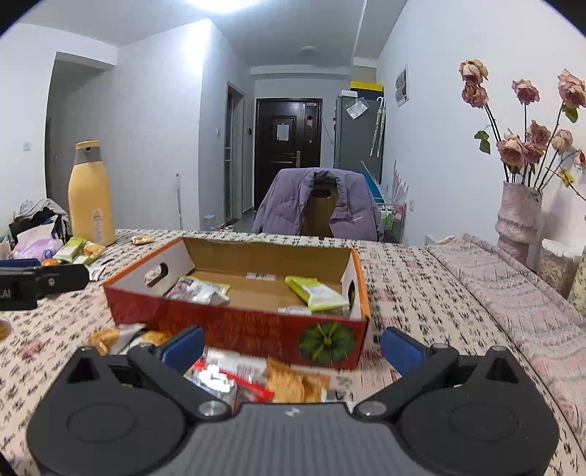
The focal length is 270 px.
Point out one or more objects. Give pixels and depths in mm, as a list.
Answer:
- green snack bar (317,291): 371 mm
- open cardboard box (256,322): 269 mm

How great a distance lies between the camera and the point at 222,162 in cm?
336.4

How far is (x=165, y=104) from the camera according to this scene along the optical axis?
2.372 metres

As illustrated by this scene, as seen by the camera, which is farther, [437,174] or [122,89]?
[122,89]

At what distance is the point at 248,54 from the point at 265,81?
0.789m

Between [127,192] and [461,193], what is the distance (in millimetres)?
3278

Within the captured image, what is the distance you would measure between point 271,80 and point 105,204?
14.972ft

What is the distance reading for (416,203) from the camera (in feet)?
5.738

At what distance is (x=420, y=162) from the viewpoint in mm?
1652

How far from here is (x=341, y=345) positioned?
0.267m

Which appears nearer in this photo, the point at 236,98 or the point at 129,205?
the point at 129,205

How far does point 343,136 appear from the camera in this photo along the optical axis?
2832 mm

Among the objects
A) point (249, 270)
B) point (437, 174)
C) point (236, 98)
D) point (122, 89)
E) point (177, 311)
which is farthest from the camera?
point (236, 98)

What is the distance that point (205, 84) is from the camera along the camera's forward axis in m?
2.399

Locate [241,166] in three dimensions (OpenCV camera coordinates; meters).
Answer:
(-0.830, -1.550, 4.086)

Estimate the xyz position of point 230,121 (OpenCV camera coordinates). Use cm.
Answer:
(-93.1, -210.5, 354.5)

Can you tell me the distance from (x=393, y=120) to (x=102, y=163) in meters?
2.530

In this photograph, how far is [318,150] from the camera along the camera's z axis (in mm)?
4494
